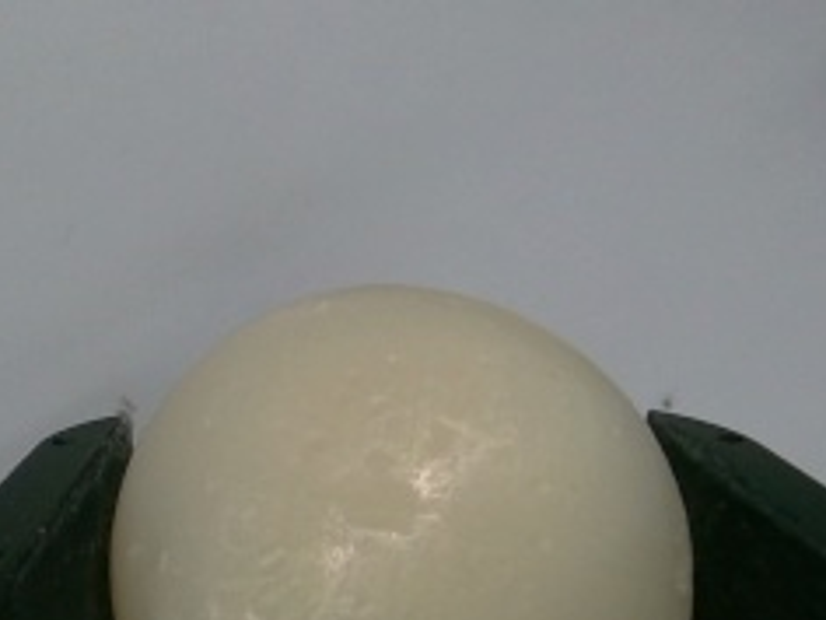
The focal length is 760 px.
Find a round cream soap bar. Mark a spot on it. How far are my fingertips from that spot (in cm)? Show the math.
Where the fingertips would meet: pixel (377, 464), depth ≈ 11.2 cm
Round cream soap bar: pixel (404, 537), depth ≈ 7.3 cm
Forward = object depth − fingertip depth = 7.3 − 11.2 = -3.9 cm
Right of the fingertips ≈ -0.1 cm
Down from the fingertips ≈ 0.5 cm
Straight-line distance = √(forward² + right² + down²) = √((-3.9)² + (-0.1)² + 0.5²) = 3.9 cm
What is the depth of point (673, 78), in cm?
23.7
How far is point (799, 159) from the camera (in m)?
0.22
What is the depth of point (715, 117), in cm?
22.8
